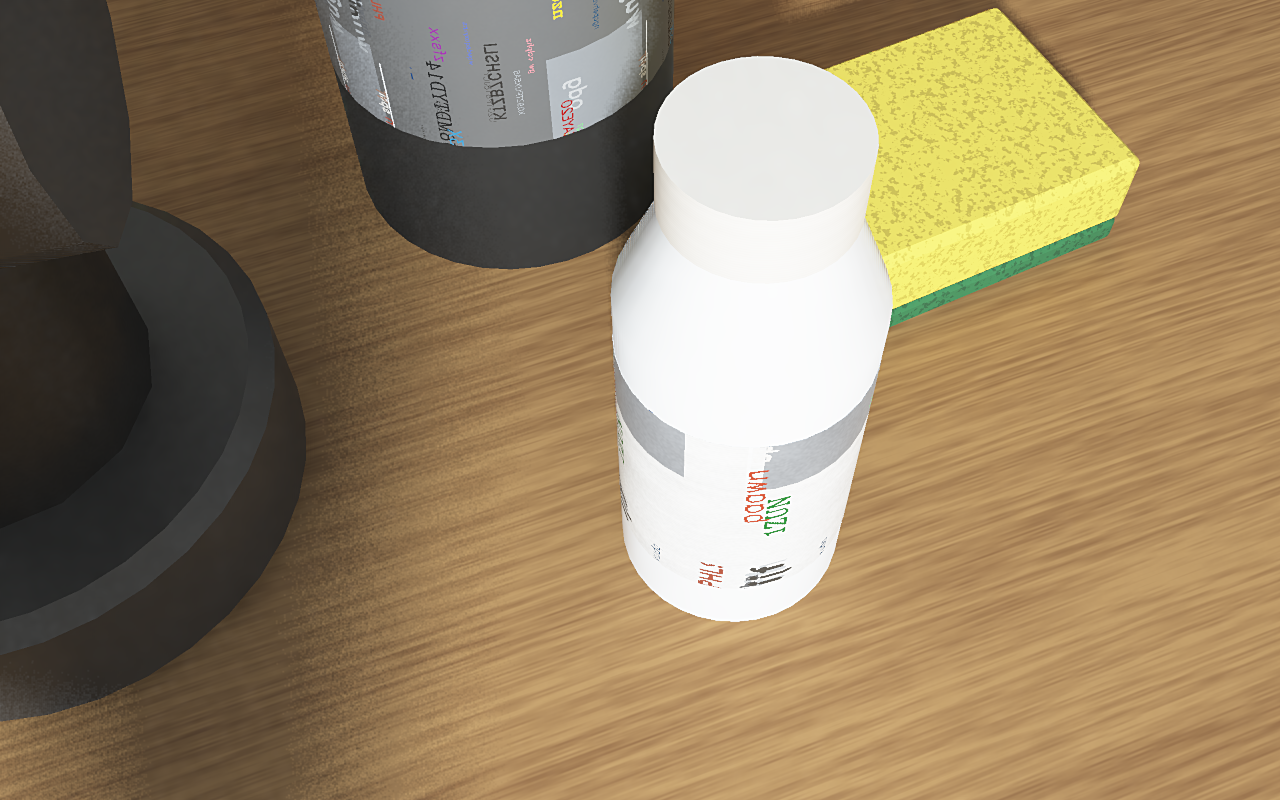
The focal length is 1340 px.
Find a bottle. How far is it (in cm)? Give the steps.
Location: (747, 336)
Endpoints: (611, 307), (879, 368)
Size in the image = √((879 − 611)² + (368 − 307)²) = 275 px
Physical size ≈ 4.2 cm
Distance = focal length × physical size / size in the image = 1340 × 4.2 / 275 = 20.5 cm
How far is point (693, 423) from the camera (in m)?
0.20
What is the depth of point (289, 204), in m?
0.32
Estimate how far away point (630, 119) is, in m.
0.29
